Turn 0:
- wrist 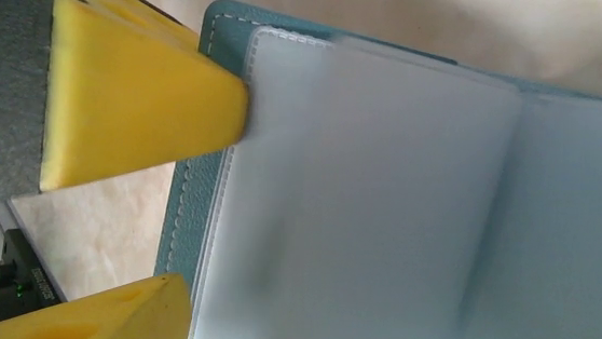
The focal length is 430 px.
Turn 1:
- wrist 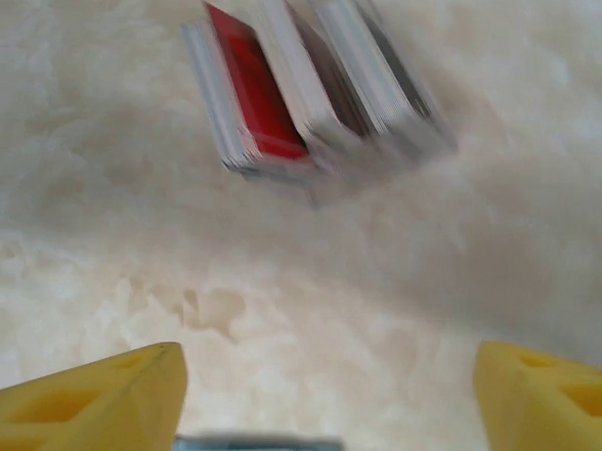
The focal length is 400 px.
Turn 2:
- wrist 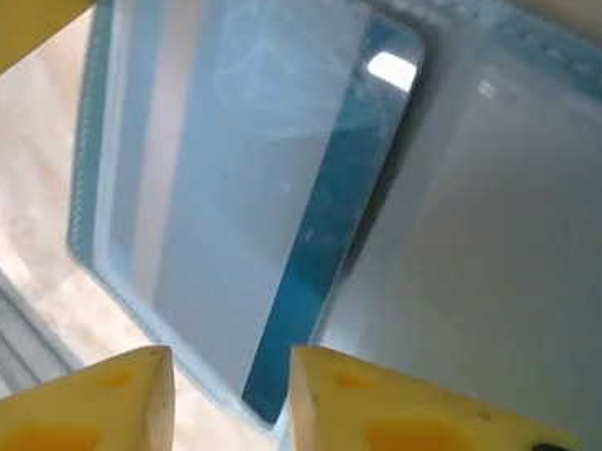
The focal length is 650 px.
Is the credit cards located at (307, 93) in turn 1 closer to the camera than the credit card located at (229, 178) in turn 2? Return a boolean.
false
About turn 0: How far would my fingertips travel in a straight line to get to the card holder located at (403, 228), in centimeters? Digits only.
2.0
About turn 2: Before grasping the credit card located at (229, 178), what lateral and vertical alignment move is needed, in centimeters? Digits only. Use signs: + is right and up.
0.0, 1.6
